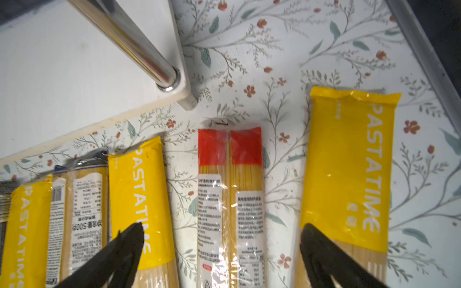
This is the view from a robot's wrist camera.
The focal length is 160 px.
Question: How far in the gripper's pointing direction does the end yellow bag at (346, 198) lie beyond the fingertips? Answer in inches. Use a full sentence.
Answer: Counting only the direction the gripper points, the end yellow bag at (346, 198) is ahead of the jaw tips by 2.4 inches.

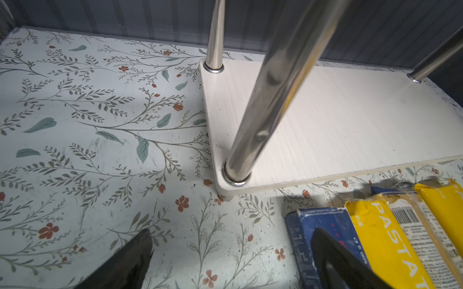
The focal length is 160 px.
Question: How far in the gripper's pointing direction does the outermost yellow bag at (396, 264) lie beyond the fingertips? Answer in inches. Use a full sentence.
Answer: Counting only the direction the gripper points, the outermost yellow bag at (396, 264) is ahead of the jaw tips by 1.7 inches.

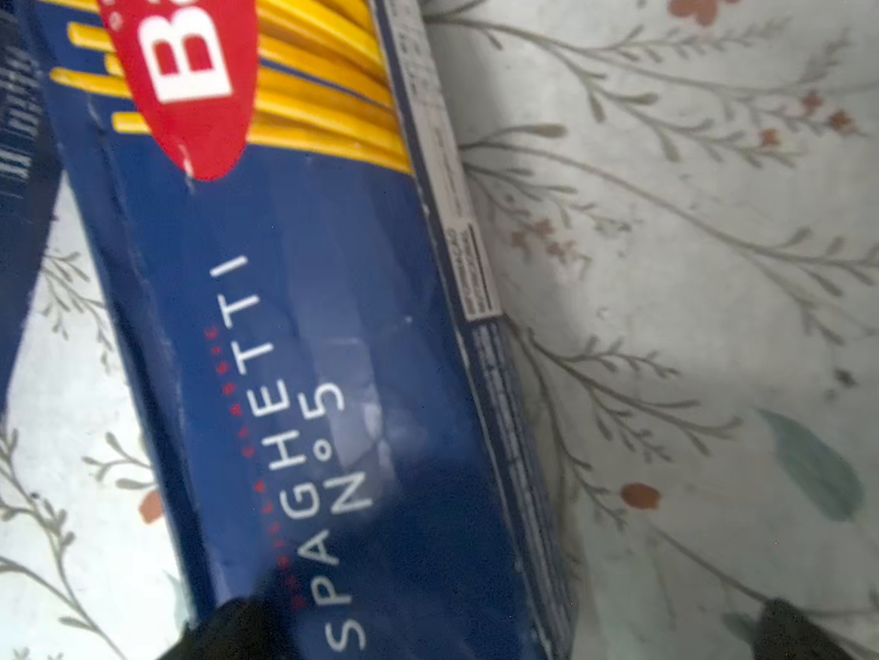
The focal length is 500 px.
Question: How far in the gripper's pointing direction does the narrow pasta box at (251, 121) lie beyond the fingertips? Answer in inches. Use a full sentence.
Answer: Counting only the direction the gripper points, the narrow pasta box at (251, 121) is ahead of the jaw tips by 1.0 inches.

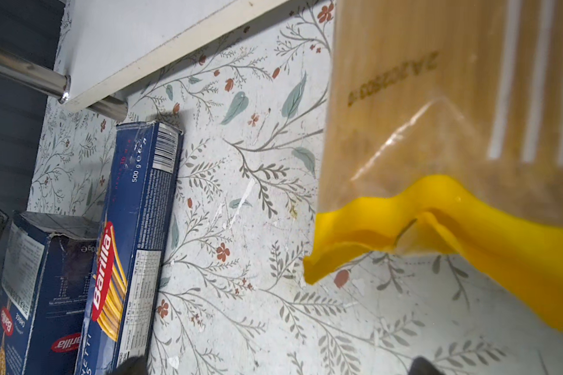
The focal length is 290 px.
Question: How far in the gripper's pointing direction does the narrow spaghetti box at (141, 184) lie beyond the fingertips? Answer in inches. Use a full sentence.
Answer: Counting only the direction the gripper points, the narrow spaghetti box at (141, 184) is ahead of the jaw tips by 7.1 inches.

